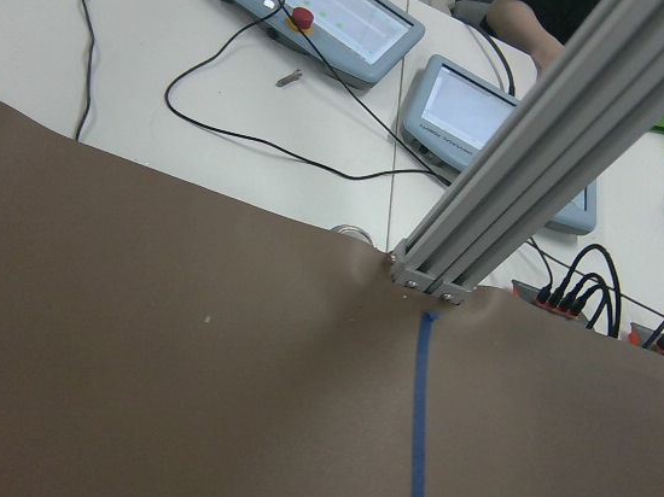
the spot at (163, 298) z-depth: 37.7cm
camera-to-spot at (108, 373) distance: 33.5cm
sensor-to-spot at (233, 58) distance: 74.3cm
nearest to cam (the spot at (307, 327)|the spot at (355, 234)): the spot at (307, 327)
